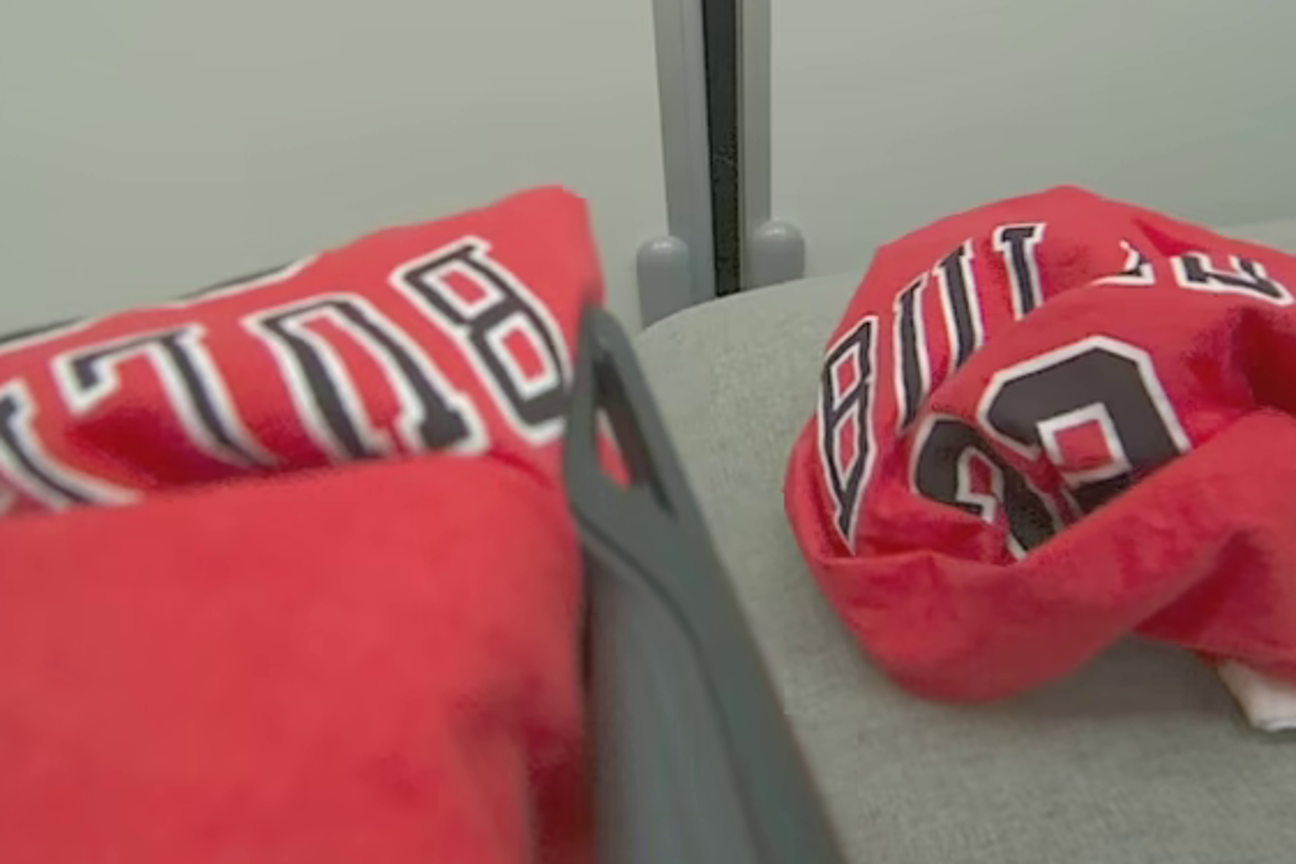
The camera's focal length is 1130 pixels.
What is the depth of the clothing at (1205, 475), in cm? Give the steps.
Actual size ≈ 9.7 cm
Edges: (1195, 651), (1220, 235)
Apparent size = √((1220 - 1195)² + (651 - 235)²) = 417 px
Depth = focal length × actual size / apparent size = 1130 × 9.7 / 417 = 26.3 cm
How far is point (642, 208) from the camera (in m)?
0.79
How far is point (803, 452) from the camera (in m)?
0.33
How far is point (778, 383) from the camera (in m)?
0.43
